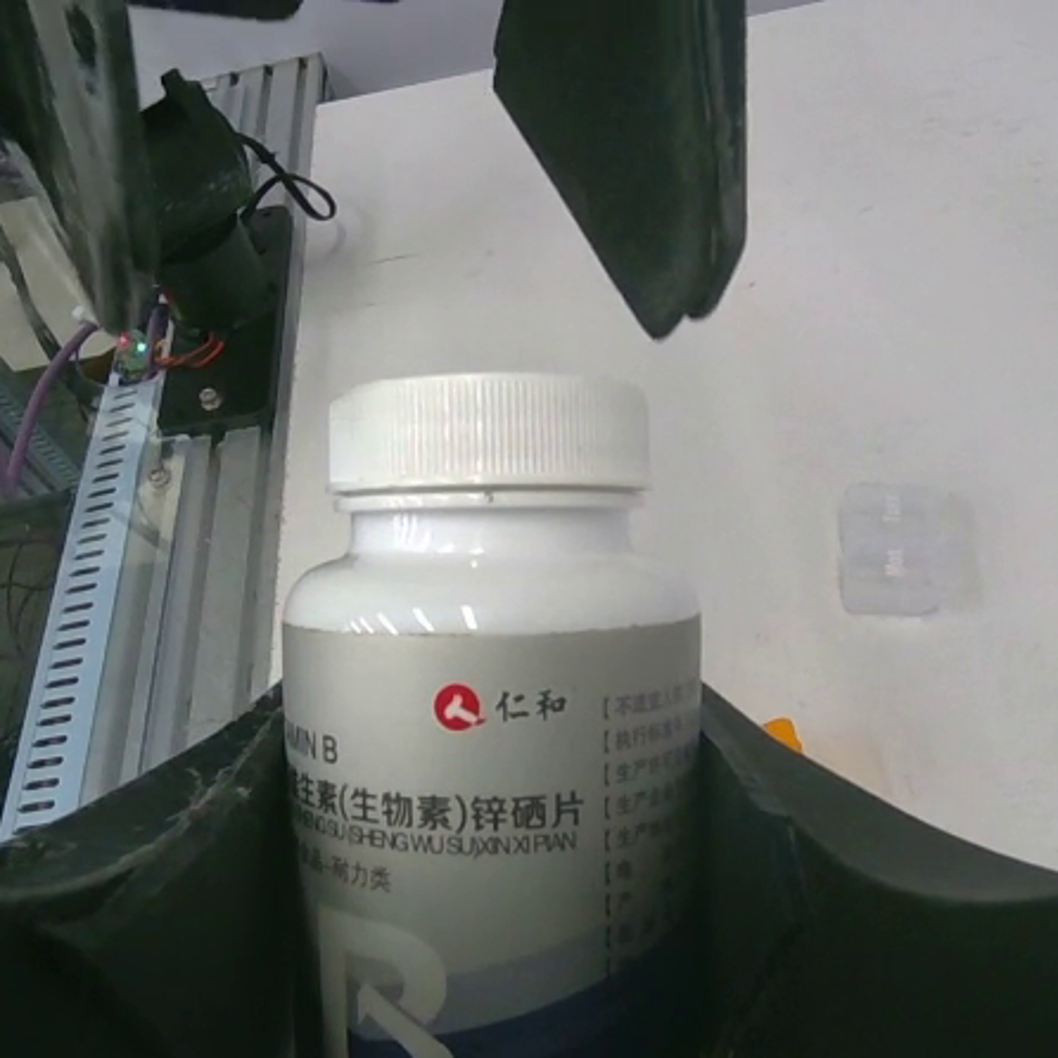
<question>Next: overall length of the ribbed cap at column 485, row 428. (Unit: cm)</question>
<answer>Approximately 3.5 cm</answer>
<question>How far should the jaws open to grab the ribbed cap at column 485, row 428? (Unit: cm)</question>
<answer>Approximately 1.2 cm</answer>
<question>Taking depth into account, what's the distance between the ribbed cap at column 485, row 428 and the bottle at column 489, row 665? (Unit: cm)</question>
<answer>Approximately 2.4 cm</answer>
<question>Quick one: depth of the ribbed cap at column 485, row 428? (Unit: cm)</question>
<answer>Approximately 9.4 cm</answer>
